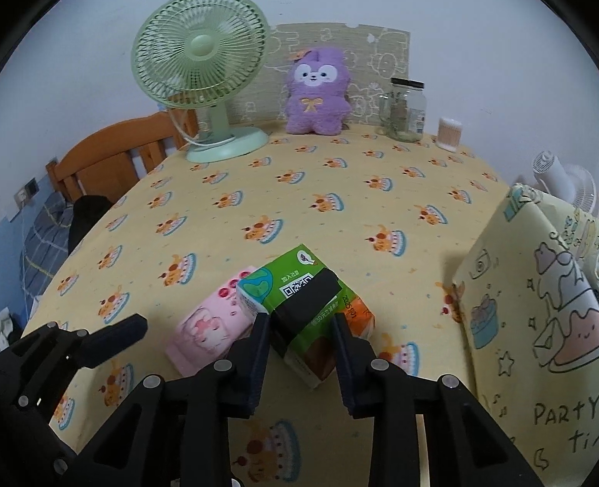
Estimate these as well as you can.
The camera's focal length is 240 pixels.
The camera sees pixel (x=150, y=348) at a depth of 134 mm.
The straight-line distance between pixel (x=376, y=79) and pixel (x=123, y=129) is 752 mm.
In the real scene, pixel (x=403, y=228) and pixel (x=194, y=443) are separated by 229 mm, point to point.
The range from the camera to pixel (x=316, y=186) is 284 mm.
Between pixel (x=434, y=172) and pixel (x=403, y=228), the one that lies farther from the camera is pixel (x=434, y=172).
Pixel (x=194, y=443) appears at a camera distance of 40 mm.
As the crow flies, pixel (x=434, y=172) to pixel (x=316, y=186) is 202 mm.
